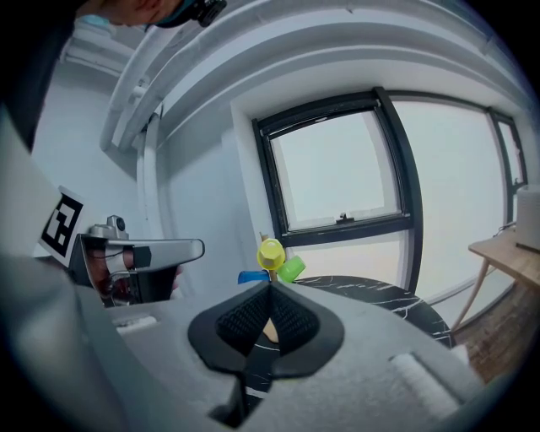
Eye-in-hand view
The point at (311, 177) is at a depth of 83.1 cm.
Measured from the camera, the point at (288, 100) is 66.7 cm away.
Looking at the point at (227, 169) and the point at (285, 191), the camera sits closer to the point at (227, 169).
The depth at the point at (337, 223) is 78.6 cm.
